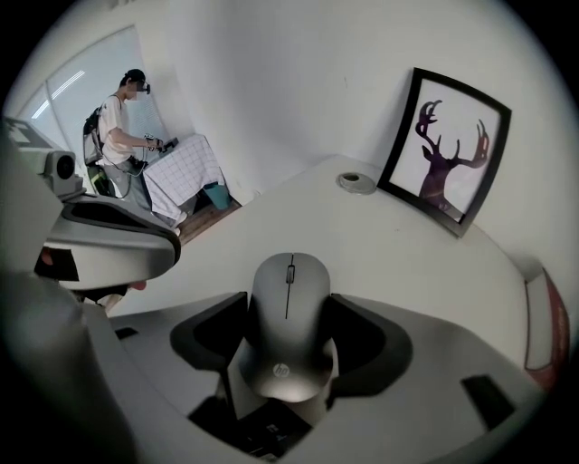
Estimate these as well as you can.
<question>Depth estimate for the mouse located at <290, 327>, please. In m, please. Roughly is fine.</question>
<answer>0.08 m</answer>
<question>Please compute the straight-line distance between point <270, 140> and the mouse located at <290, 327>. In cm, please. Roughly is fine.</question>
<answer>51 cm</answer>
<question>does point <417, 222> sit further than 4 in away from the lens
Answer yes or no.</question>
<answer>yes</answer>
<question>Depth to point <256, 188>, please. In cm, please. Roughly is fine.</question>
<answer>75 cm</answer>
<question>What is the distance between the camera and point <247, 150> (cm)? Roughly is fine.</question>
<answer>58 cm</answer>
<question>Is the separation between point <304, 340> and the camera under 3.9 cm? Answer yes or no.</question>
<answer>no</answer>
